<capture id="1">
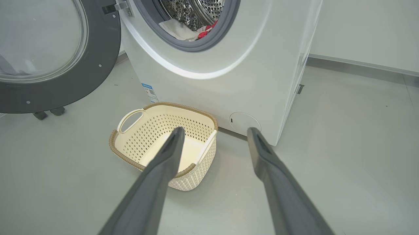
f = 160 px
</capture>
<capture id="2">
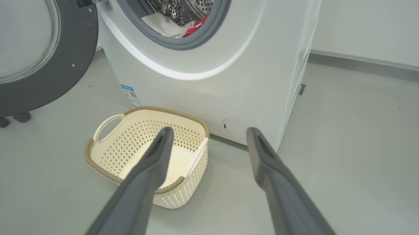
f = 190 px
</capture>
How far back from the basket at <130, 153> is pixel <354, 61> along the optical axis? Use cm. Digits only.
34.7
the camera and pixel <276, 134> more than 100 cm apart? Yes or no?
No.
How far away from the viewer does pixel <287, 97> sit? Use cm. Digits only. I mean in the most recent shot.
38.5
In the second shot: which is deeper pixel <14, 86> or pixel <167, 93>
pixel <167, 93>
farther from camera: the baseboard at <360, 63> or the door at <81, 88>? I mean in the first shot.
baseboard
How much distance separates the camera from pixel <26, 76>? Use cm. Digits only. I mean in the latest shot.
35.5
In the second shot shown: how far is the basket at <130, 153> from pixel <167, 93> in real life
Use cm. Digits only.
20.5
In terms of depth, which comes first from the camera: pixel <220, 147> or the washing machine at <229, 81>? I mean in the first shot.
washing machine at <229, 81>
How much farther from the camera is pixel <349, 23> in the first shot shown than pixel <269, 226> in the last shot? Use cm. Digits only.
20.9
